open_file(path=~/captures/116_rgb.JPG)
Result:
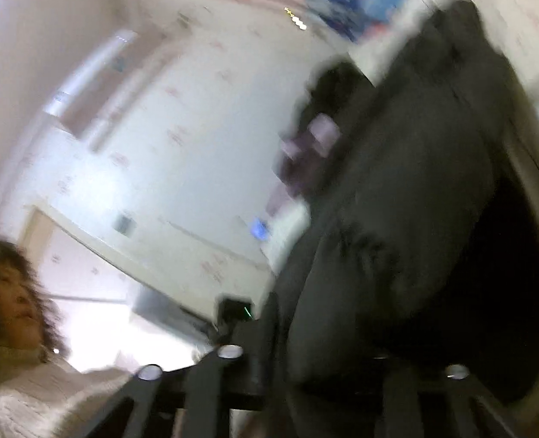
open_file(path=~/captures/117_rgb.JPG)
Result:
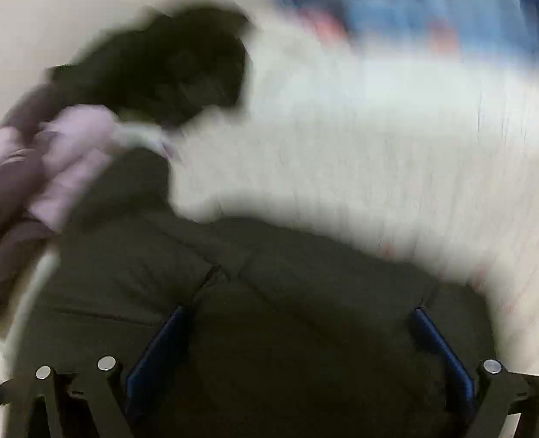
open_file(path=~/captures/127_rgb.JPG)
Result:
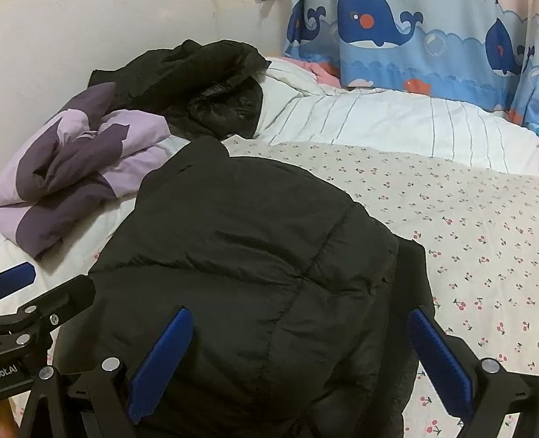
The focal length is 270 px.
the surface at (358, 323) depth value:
0.5 ft
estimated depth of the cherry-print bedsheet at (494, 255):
1.0 ft
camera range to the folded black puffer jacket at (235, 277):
0.5 ft
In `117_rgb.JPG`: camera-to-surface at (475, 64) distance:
1.4 ft
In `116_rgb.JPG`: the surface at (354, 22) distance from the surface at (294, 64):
1.9 ft
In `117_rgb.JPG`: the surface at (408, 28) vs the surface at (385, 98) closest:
the surface at (385, 98)
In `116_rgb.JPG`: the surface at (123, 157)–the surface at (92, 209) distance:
1.2 ft
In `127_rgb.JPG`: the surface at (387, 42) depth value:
2.3 ft
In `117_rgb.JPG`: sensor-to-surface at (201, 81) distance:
1.6 ft
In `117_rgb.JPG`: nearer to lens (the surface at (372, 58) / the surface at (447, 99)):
the surface at (447, 99)
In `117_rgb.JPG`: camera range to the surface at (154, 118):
1.6 ft
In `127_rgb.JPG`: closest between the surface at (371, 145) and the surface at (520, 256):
the surface at (520, 256)
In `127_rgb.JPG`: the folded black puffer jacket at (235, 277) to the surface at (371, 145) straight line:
1.8 ft
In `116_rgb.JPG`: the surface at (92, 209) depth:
4.3 ft
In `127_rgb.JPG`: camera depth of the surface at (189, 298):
0.5 ft
